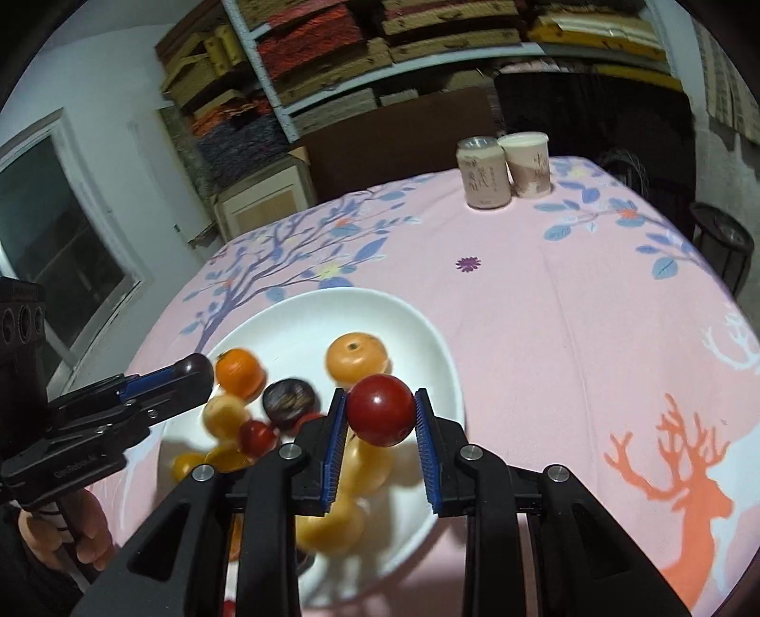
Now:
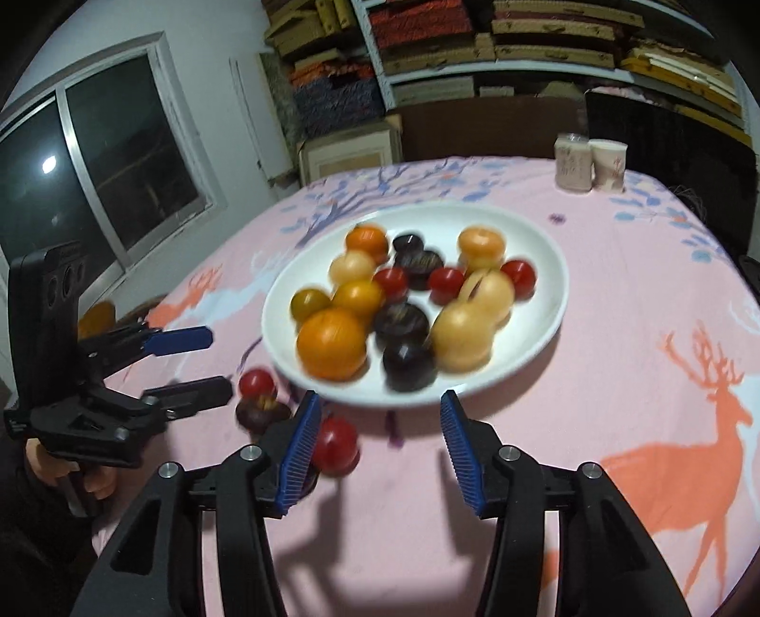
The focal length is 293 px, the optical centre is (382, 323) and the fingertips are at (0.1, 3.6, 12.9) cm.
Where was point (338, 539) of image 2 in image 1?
out of view
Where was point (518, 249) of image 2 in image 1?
[404, 347]
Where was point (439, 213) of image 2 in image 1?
[317, 306]
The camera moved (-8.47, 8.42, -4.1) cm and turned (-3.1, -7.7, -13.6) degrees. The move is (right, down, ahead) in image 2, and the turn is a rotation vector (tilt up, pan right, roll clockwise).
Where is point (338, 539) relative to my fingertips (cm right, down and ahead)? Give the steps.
Same point in image 1: out of view, so can't triangulate
Estimated depth ~ 12.6 cm
Right of the camera ~ -2.4 cm
Down from the camera ~ 11.7 cm
Offset = (right, down, depth) - fingertips = (-2.4, 11.7, 12.6) - (0.1, 3.6, 12.9) = (-2.5, 8.1, -0.3) cm
Is that point where the fingertips would close? no
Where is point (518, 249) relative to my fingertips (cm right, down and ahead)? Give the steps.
Same point in image 1: (404, 347)
Lens distortion: too large to triangulate
Estimated depth ~ 24.6 cm
Right of the camera ~ 12.7 cm
Down from the camera ~ -6.9 cm
Offset = (right, down, depth) - fingertips = (12.7, -6.9, 24.6) - (0.1, 3.6, 12.9) = (12.6, -10.5, 11.7) cm
Is that point where the fingertips would close? no
